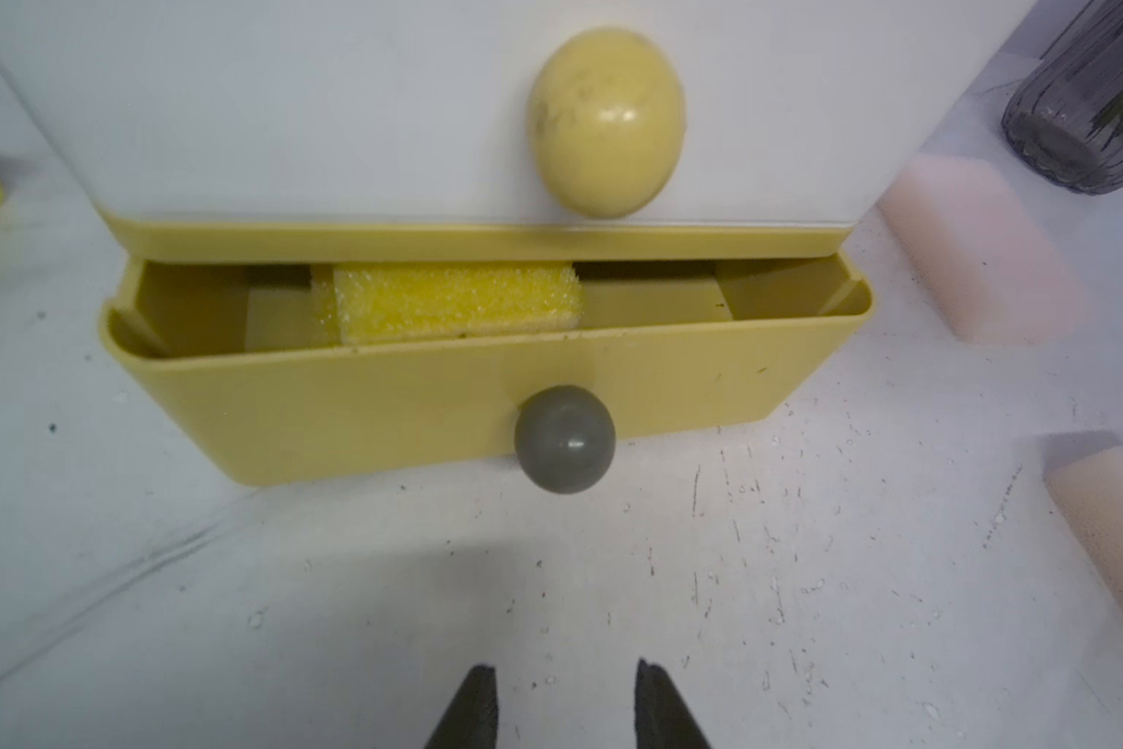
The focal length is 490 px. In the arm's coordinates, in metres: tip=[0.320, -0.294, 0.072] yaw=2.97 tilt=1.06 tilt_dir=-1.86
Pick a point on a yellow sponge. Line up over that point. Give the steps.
Yellow sponge: pixel (372, 301)
Where the gripper would land: (533, 713)
Error right in the picture ~ -0.054 m
Error up in the picture ~ 0.085 m
Picture right, in the arm's axes = (cos(yaw), sin(yaw)) = (cos(2.97), sin(2.97)) = (-0.985, 0.171)
Picture up, in the arm's axes = (-sin(yaw), cos(yaw)) = (-0.171, -0.985)
Move = error right * picture right + error up * picture up = -0.054 * (-0.985, 0.171) + 0.085 * (-0.171, -0.985) = (0.039, -0.093) m
Target = tip + move = (0.320, -0.294) + (0.039, -0.093) = (0.359, -0.387) m
Distance to move = sqrt(0.039**2 + (-0.093)**2) = 0.101 m
Already lined up (within 0.02 m)? 0.101 >= 0.02, so no
